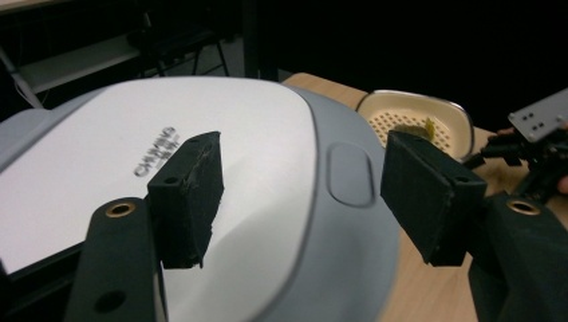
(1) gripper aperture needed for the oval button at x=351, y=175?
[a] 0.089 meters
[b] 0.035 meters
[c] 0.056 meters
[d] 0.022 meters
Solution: d
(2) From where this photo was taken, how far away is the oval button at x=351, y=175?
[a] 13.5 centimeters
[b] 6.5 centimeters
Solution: a
